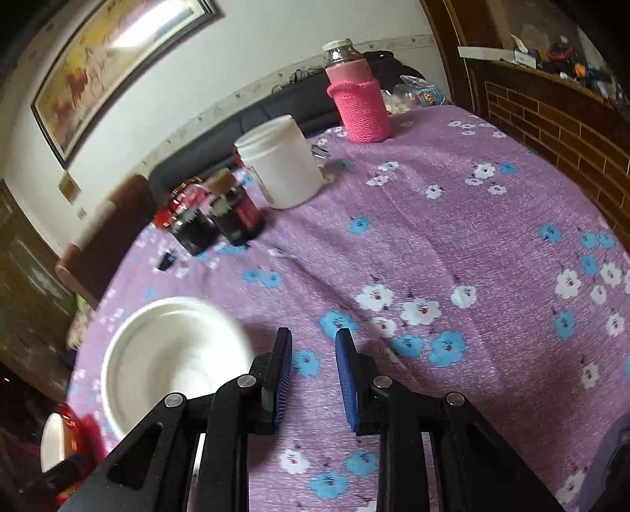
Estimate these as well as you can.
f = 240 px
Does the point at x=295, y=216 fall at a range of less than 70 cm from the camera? yes
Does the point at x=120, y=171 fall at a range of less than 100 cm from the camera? no
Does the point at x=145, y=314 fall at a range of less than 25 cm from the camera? yes
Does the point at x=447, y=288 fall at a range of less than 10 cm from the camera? no
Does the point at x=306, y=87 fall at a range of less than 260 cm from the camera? yes
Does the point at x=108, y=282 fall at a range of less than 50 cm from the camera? no
